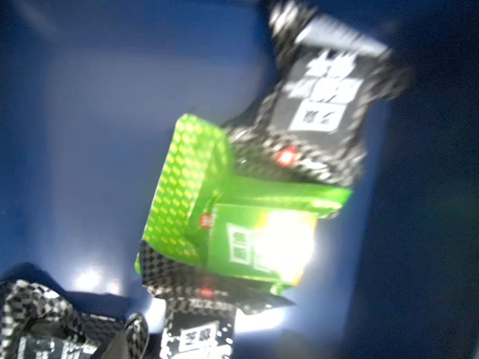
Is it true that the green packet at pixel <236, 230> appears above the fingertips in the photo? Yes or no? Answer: yes
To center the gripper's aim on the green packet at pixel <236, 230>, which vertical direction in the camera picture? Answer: up
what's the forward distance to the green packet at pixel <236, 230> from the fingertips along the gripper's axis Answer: 1.7 cm
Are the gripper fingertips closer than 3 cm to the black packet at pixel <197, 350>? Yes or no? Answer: yes
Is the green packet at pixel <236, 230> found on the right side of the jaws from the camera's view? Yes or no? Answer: yes
